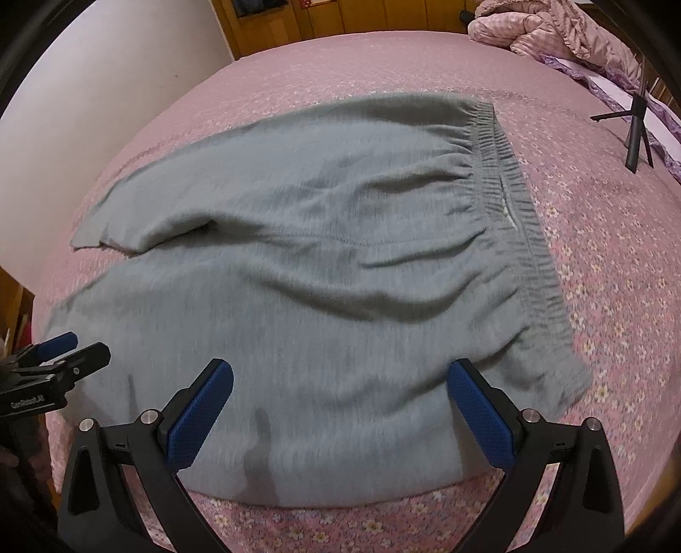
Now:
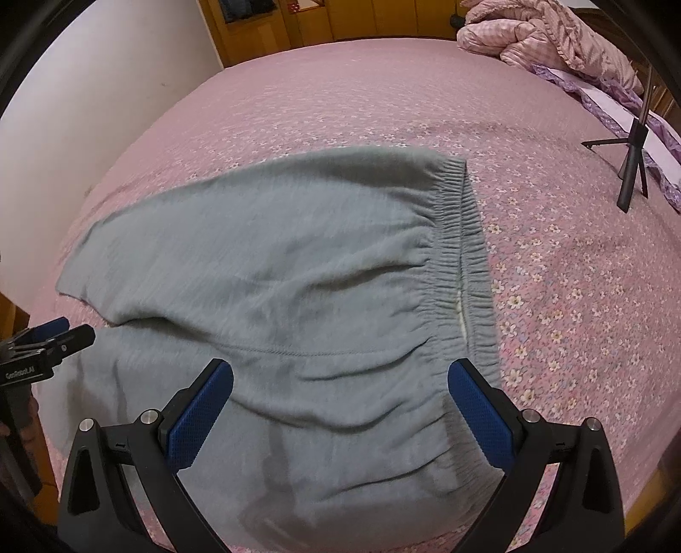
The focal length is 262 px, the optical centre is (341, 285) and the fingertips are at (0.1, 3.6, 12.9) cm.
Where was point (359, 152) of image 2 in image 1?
[399, 95]
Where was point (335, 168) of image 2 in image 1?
[376, 110]
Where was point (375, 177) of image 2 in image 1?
[414, 117]
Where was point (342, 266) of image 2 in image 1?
[397, 172]
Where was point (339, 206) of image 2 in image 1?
[384, 136]
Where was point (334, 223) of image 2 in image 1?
[382, 146]
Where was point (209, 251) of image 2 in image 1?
[253, 173]
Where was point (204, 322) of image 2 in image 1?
[255, 217]
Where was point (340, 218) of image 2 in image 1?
[386, 143]
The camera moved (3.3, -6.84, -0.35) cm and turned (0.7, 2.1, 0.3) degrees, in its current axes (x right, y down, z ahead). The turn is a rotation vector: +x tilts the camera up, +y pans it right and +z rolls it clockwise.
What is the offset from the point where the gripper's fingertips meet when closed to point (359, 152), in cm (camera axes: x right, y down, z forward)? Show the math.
Match in image 1: (399, 95)
Lens distortion: too large to triangulate
Depth ≈ 21.9 cm
Right of the camera ≈ 1.7 cm
Down from the camera ≈ -12.3 cm
Offset = (right, down, depth) − fingertips = (1.7, -12.3, 21.9) − (0.1, 3.6, 12.9) = (1.6, -15.9, 9.0) cm
Is that point where the fingertips would close? no
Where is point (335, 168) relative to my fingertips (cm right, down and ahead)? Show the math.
Match in image 1: (376, 110)
Lens distortion: too large to triangulate
Depth ≈ 22.7 cm
Right of the camera ≈ -0.5 cm
Down from the camera ≈ -10.9 cm
Offset = (right, down, depth) − fingertips = (-0.5, -10.9, 22.7) − (0.1, 3.6, 12.9) = (-0.6, -14.5, 9.8) cm
Is that point where the fingertips would close? no
